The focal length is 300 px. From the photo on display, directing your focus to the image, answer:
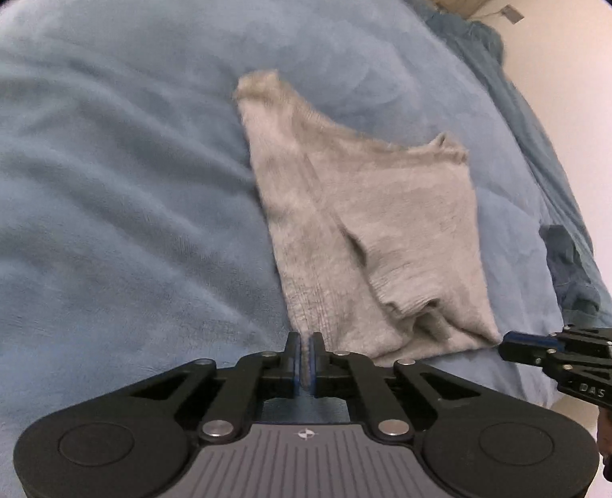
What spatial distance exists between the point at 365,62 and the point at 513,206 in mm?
288

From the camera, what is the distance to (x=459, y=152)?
0.312 m

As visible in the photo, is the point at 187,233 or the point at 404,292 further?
the point at 404,292

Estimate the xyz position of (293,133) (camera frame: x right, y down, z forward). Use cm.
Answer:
(-1.0, -9.3, 22.6)

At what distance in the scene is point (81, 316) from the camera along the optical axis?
0.098 m

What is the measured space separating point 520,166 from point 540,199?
17.6 cm

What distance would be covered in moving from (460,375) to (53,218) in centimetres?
29.0

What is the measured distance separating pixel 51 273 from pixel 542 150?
1.180m

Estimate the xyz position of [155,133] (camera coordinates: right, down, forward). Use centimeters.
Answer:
(-9.4, -7.3, 15.9)

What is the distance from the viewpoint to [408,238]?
0.731ft

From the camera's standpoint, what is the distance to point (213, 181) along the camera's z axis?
0.580 ft

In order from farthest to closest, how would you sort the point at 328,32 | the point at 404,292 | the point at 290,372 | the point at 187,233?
the point at 328,32, the point at 404,292, the point at 187,233, the point at 290,372

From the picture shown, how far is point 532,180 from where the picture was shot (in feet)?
1.727

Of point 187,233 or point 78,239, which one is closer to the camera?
point 78,239

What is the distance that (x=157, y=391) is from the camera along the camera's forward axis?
0.072m

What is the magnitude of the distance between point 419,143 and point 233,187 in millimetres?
226

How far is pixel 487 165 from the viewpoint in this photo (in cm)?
35.7

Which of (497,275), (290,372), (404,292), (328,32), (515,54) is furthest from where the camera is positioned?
(515,54)

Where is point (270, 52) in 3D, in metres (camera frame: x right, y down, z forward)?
(-0.036, -0.207, 0.261)

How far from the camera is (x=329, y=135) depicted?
0.242 metres

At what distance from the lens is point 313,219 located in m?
0.197

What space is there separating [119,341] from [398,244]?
0.189m

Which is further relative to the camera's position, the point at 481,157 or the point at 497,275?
the point at 481,157
